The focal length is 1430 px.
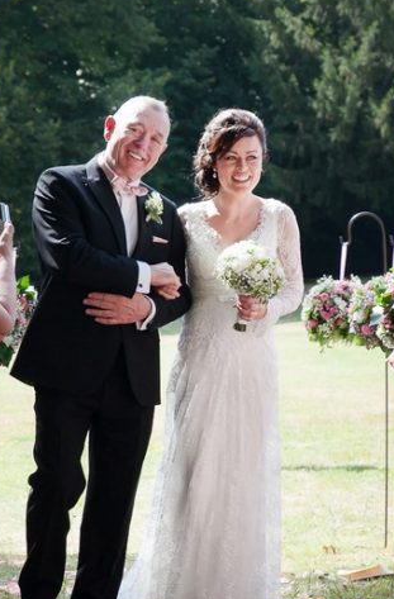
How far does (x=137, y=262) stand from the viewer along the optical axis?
6288mm

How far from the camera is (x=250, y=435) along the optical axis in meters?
6.72

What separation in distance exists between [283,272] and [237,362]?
48 centimetres

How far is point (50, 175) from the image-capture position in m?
6.39

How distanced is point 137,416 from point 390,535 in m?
3.43

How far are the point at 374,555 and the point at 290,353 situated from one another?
652 inches

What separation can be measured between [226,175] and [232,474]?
4.68 feet

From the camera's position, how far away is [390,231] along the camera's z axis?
137 ft

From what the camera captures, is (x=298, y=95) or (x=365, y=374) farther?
(x=298, y=95)

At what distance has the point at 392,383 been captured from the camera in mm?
20553

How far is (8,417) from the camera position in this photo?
53.7 ft

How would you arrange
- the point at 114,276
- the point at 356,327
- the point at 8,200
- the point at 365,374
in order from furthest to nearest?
1. the point at 8,200
2. the point at 365,374
3. the point at 356,327
4. the point at 114,276

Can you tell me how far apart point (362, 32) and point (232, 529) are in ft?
110

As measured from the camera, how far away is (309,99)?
39097 mm

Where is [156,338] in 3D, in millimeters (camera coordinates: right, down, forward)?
(-187, 181, 6587)

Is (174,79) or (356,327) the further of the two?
(174,79)

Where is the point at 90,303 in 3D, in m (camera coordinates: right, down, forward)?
(-0.47, 0.02, 6.25)

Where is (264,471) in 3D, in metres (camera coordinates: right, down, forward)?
(0.32, 0.82, 6.78)

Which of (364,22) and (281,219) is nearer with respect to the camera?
(281,219)

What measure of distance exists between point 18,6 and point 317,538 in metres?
30.7

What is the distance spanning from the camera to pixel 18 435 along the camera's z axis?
14.8 metres

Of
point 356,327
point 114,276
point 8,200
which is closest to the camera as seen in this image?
point 114,276

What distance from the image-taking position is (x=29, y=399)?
18.3 m
